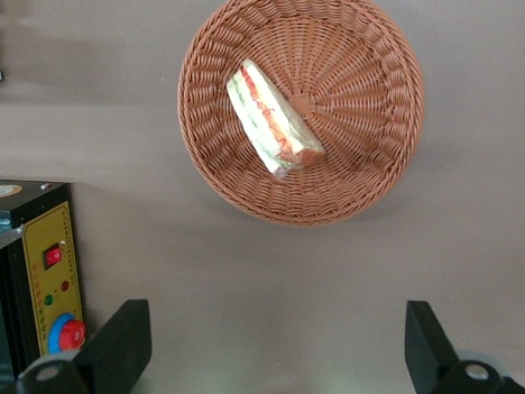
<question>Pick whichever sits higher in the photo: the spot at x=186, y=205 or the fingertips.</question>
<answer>The spot at x=186, y=205</answer>
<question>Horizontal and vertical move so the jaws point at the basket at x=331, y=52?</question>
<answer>Right 1.4 inches / up 5.1 inches</answer>
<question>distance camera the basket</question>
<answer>21.2 inches</answer>
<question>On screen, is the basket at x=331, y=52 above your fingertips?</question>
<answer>Yes</answer>
